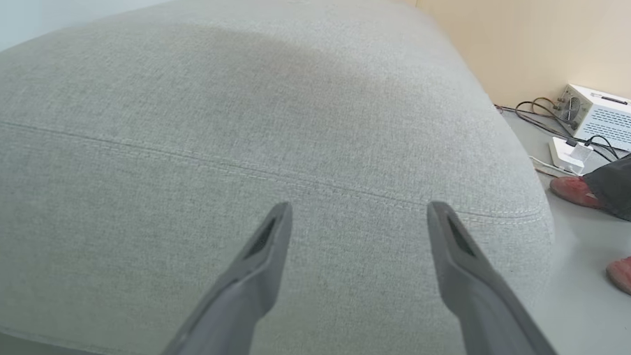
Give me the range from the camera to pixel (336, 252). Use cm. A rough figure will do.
24 cm
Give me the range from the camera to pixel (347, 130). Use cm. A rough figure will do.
27 cm
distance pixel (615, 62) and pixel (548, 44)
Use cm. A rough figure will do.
29 cm
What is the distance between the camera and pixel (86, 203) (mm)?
243 mm
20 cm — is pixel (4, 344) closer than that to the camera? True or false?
false
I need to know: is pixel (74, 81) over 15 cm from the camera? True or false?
true
